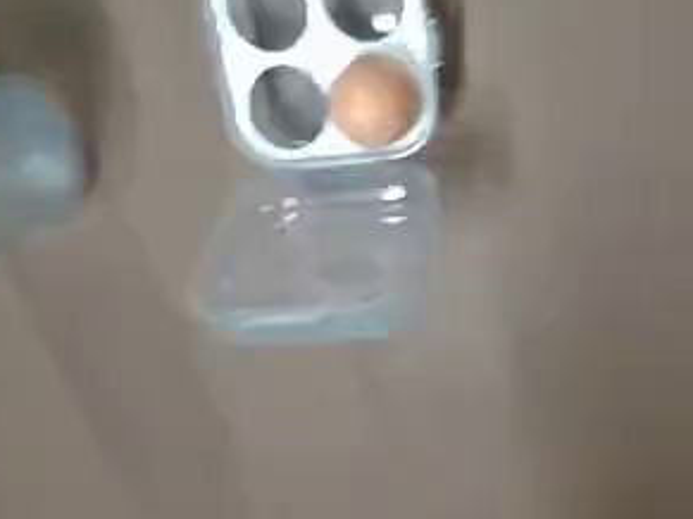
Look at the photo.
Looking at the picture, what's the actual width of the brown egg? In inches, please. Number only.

1.7

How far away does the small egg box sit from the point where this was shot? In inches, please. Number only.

17.0

